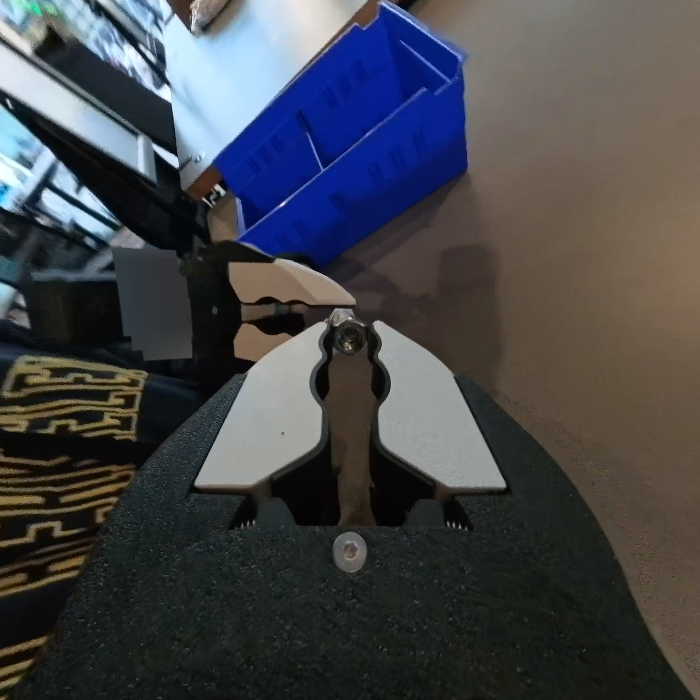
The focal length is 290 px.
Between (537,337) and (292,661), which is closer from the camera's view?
(292,661)

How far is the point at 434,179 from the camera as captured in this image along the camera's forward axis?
315 millimetres

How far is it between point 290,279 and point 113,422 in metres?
0.197

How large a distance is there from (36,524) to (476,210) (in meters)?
0.417

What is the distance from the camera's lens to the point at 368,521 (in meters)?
0.239

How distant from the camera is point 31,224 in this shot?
1.694m

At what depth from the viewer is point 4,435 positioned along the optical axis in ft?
0.660

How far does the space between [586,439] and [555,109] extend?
315 mm

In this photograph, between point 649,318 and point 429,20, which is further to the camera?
point 429,20

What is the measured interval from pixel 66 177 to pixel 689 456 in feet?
17.810

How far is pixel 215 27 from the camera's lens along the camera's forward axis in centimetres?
104.9

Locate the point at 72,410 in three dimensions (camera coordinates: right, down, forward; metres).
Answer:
(-0.220, 0.048, 0.233)

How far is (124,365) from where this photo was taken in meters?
0.307

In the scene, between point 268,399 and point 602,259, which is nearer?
point 268,399

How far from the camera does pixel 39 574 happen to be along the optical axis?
167 mm

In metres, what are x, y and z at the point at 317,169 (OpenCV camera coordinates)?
(-0.050, -0.275, 0.447)

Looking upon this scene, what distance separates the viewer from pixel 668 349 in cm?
18.5

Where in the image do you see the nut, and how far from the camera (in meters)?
(346, 335), 0.141 meters
